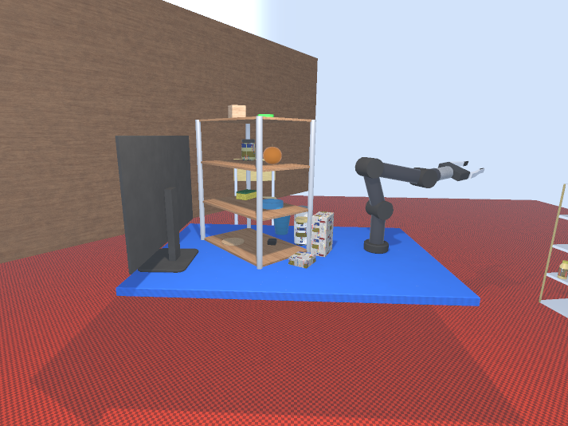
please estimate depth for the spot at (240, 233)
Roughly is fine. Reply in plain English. Depth: 1.5 m.
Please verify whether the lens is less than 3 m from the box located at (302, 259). yes
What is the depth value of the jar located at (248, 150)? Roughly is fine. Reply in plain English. Close to 1.4 m.
